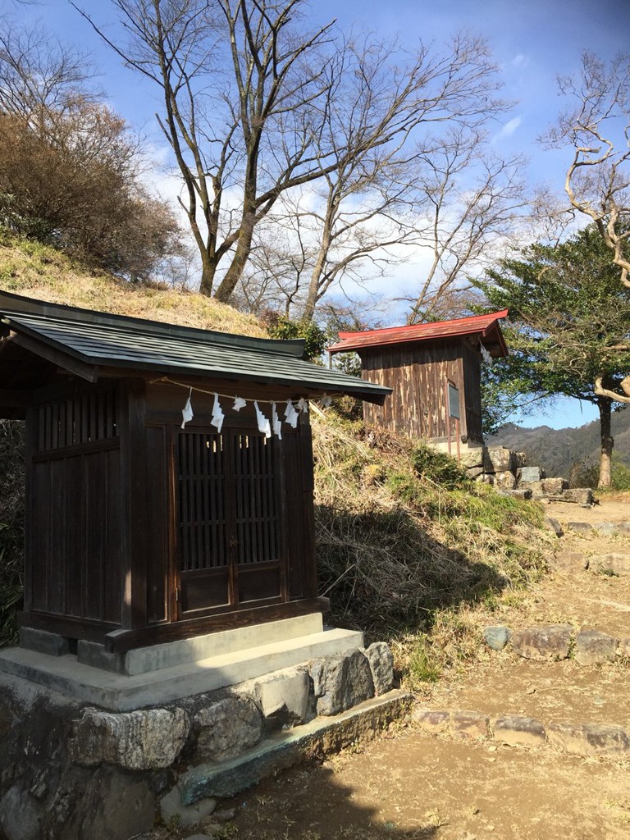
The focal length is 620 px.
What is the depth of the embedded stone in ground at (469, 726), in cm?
589.1
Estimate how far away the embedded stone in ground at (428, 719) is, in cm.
615.6
